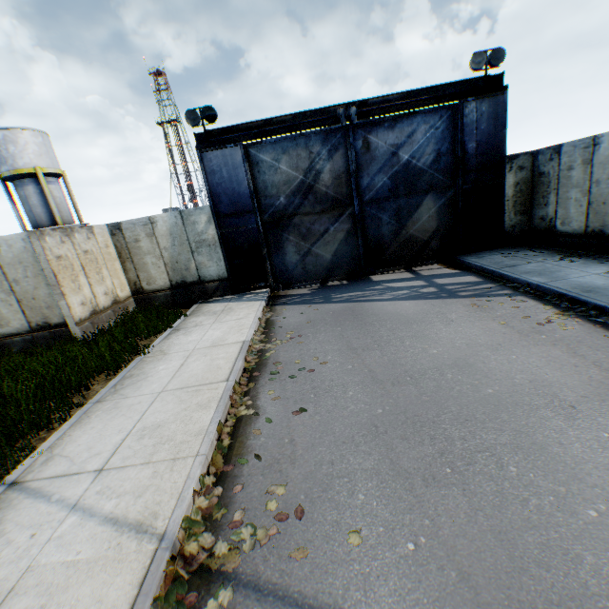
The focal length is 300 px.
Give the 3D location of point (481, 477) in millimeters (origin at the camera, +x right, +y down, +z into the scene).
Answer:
(1944, 1902, 3354)

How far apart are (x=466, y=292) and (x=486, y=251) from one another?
4.58m

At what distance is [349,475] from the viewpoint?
3.67 metres

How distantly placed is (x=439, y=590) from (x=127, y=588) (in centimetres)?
269

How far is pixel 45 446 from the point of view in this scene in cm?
494

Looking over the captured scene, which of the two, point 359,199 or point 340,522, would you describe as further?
point 359,199

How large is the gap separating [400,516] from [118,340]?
9.09 meters

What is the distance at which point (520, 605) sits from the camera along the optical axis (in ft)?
7.60

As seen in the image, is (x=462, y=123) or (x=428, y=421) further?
(x=462, y=123)

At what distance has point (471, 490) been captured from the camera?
127 inches

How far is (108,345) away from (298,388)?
6327mm

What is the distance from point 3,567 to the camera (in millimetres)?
3109

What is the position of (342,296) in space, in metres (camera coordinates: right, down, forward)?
(1.30, -0.28, 10.52)

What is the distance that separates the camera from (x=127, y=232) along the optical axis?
11.9 metres

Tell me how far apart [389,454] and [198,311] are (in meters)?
8.95

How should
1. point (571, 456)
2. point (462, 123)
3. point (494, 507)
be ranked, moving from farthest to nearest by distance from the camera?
point (462, 123) > point (571, 456) > point (494, 507)

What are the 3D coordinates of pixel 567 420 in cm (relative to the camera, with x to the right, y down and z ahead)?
(335, 147, 388)

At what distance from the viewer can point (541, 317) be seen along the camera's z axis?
260 inches

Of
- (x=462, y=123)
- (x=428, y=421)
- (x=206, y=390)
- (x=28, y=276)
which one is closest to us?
(x=428, y=421)

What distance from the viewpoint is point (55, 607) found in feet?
8.78

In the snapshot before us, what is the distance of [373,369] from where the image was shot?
579 cm

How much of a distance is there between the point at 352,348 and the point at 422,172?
8283 mm

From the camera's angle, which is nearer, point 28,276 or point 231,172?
point 28,276
